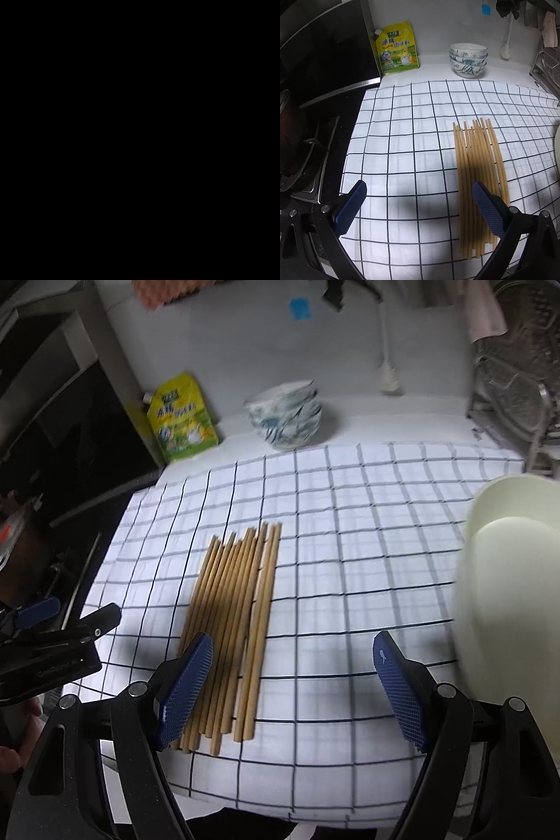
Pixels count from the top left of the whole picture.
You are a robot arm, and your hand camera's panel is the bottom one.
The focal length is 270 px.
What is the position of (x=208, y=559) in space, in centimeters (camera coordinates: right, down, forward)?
(-8.7, -0.2, 31.0)

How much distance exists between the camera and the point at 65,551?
35.8 cm

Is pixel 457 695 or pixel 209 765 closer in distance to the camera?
pixel 457 695

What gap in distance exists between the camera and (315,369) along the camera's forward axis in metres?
0.395

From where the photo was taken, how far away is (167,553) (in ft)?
1.115

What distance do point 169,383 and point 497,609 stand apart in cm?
61.6

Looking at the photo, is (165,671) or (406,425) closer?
(165,671)

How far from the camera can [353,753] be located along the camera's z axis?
0.520 feet

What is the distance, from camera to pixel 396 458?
0.328 m

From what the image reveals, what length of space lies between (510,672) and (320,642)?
173 millimetres

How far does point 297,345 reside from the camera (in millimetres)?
357

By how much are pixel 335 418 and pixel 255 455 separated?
0.181 m

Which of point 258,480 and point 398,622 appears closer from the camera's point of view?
point 398,622

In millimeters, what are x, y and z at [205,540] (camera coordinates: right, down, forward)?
(-97, -26, 335)

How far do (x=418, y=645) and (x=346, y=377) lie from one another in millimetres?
465

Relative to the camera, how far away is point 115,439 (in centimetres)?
41.9

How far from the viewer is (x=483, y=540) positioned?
211 millimetres
